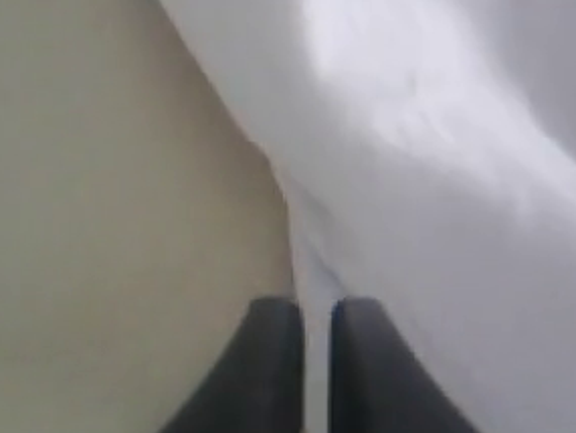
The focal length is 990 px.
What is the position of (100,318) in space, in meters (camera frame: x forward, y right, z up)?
(0.207, -0.038, -0.021)

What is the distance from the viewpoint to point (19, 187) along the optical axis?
204mm

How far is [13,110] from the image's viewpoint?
20.5 centimetres

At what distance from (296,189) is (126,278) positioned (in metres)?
0.041

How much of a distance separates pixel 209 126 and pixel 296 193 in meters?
0.024

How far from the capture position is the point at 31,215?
0.205 meters

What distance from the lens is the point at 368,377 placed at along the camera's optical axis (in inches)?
3.74

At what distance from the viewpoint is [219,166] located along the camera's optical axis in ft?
0.705

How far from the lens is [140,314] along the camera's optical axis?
0.210 m

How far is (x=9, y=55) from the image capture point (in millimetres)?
205

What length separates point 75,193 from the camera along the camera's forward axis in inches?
8.15

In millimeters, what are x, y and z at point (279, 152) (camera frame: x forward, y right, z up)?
(218, -2, 14)

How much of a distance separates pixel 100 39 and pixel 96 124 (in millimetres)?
18

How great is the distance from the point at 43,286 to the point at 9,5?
0.190 feet

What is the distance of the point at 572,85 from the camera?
246 mm

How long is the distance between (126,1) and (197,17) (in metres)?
0.016

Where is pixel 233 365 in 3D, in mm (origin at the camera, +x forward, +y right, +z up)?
(97, -5, -14)
